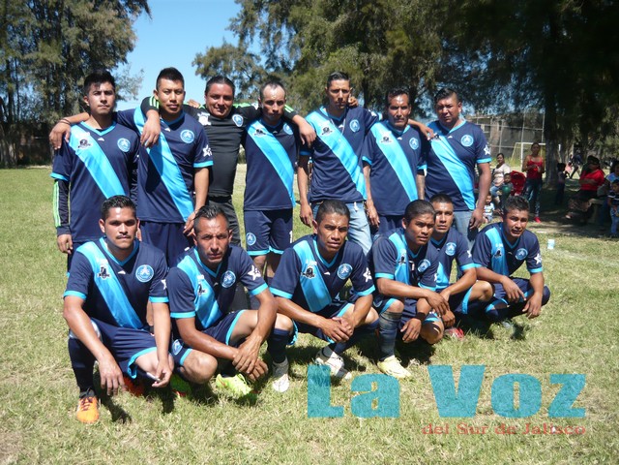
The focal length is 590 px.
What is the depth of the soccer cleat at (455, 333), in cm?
386.0
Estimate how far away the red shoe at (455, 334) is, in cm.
386.0
